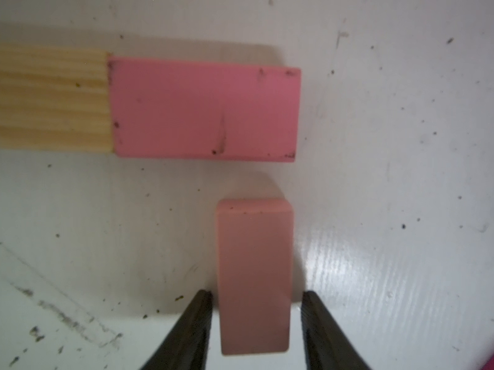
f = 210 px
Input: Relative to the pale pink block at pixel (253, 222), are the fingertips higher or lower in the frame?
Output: In the frame, the fingertips appear lower than the pale pink block at pixel (253, 222).
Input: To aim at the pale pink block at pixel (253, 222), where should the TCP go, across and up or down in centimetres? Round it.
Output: Centering the claw on the pale pink block at pixel (253, 222) means moving it 0 cm to the left and 4 cm up.
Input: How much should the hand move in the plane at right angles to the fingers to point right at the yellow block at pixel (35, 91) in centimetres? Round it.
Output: The lateral and vertical move bringing the gripper in line with the yellow block at pixel (35, 91) is 7 cm to the left and 8 cm up.
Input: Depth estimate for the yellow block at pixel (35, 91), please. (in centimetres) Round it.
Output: Seen from the camera, the yellow block at pixel (35, 91) lies at a depth of 6 cm.
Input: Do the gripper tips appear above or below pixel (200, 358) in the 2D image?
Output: The gripper tips appear above pixel (200, 358) in the 2D image.
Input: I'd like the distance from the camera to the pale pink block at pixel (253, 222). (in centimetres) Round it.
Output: The picture puts the pale pink block at pixel (253, 222) at a depth of 7 cm.
